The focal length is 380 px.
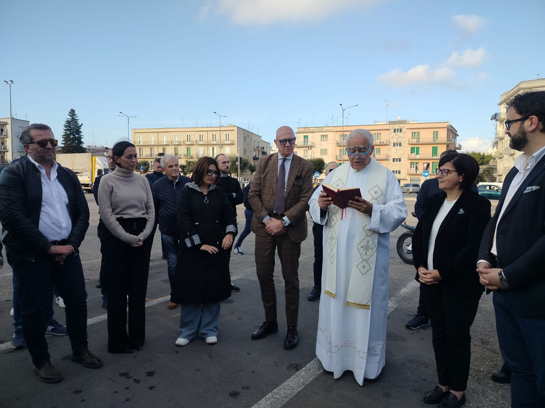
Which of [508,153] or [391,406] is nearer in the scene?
[391,406]

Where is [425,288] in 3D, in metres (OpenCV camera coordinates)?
(1.24, 0.68, 3.04)

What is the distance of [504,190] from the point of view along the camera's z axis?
244 cm

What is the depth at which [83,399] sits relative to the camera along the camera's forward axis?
287 centimetres

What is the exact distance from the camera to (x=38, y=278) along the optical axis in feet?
10.4

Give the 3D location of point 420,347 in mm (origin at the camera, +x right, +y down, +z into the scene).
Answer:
(1531, 1486, 3891)

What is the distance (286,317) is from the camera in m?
4.11

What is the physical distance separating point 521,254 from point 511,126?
771 mm

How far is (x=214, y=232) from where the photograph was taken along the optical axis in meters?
4.01

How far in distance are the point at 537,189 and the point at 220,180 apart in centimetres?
445

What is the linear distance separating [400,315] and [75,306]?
3764 millimetres

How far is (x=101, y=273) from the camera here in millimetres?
5176

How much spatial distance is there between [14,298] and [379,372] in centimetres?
373

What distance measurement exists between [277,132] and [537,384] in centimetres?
307

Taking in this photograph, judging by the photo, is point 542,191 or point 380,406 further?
point 380,406

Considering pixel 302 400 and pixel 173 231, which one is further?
pixel 173 231

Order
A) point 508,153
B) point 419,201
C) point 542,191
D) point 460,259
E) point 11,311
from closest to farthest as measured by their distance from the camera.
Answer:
point 542,191
point 460,259
point 11,311
point 419,201
point 508,153

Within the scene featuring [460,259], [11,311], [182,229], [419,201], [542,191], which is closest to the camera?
[542,191]

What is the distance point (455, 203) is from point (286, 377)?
2008 mm

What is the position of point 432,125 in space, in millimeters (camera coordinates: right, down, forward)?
(31353, -15502, 73812)

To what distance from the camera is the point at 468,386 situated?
10.3ft

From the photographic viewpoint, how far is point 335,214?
3.41 metres

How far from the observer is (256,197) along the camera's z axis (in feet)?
13.7
